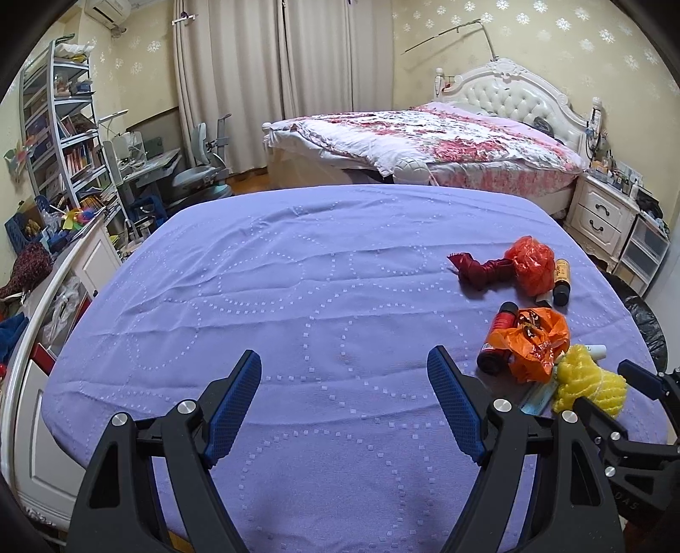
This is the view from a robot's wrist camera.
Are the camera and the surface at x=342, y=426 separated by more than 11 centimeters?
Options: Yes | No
Yes

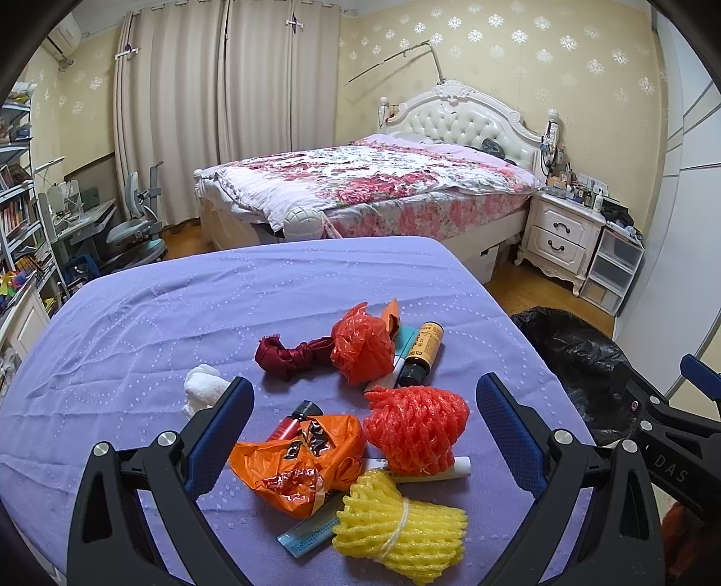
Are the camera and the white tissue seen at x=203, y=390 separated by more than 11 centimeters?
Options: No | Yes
Yes

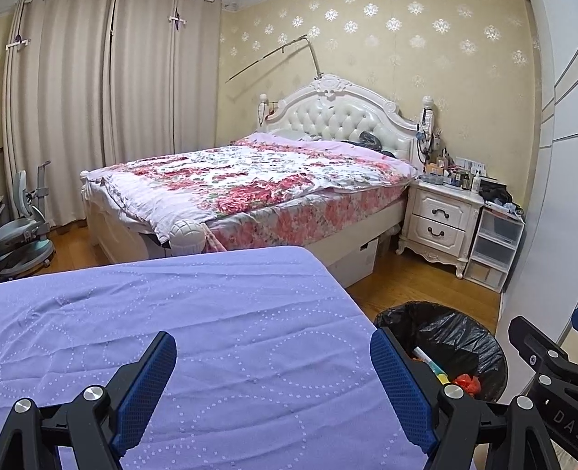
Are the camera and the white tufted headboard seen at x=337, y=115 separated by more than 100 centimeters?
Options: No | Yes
Yes

